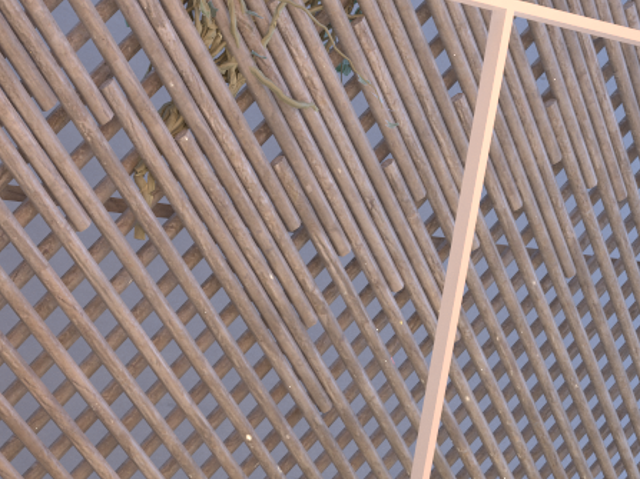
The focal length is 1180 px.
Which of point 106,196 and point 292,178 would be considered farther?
point 292,178

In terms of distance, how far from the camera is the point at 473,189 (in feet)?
3.51

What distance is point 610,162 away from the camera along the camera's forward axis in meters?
3.36

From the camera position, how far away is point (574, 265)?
3.34 m

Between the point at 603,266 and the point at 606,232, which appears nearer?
the point at 603,266

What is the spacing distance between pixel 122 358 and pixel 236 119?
163 centimetres

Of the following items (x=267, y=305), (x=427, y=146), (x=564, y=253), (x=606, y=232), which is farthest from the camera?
(x=606, y=232)

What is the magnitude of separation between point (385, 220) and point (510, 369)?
0.61m

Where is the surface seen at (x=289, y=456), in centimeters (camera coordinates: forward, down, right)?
(287, 50, -7)

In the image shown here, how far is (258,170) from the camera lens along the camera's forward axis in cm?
267

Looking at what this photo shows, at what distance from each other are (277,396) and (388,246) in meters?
0.42

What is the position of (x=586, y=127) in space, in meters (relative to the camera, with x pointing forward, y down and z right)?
(3.28, -0.24, 0.65)

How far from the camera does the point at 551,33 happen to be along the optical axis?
317 centimetres

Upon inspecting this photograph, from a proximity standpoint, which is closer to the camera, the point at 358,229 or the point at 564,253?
the point at 358,229

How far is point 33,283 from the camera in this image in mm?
3877

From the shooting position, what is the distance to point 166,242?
99.8 inches

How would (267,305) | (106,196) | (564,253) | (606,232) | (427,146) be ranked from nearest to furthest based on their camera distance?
1. (106,196)
2. (267,305)
3. (427,146)
4. (564,253)
5. (606,232)

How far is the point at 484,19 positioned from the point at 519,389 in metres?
0.88

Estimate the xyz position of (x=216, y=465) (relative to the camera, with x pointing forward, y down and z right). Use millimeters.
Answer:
(2728, 491, -231)

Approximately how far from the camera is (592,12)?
3.24m

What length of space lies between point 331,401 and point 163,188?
668mm

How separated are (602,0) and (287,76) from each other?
93 centimetres

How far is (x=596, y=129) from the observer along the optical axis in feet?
10.9
